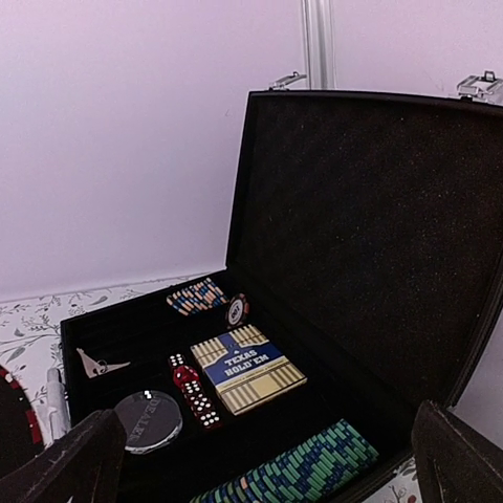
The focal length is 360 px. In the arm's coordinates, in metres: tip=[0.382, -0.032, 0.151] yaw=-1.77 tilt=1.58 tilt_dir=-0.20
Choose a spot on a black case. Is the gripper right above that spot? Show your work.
Black case: pixel (381, 212)
Where the gripper would land: below the image
Error right in the image ≈ 0.082 m
Error up in the image ≈ 0.160 m
Image right, in the arm's axes = (cos(yaw), sin(yaw)) = (cos(-1.77), sin(-1.77)) = (-0.198, -0.980)
Image up, in the arm's axes = (-sin(yaw), cos(yaw)) = (0.980, -0.198)
Move = error right * image right + error up * image up = 0.082 * (-0.198, -0.980) + 0.160 * (0.980, -0.198) = (0.141, -0.112) m
Goal = tip + move = (0.382, -0.032) + (0.141, -0.112) = (0.523, -0.144) m
Distance to move = sqrt(0.141^2 + (-0.112)^2) = 0.180 m
Lined up (within 0.02 m)? 0.180 >= 0.02, so no
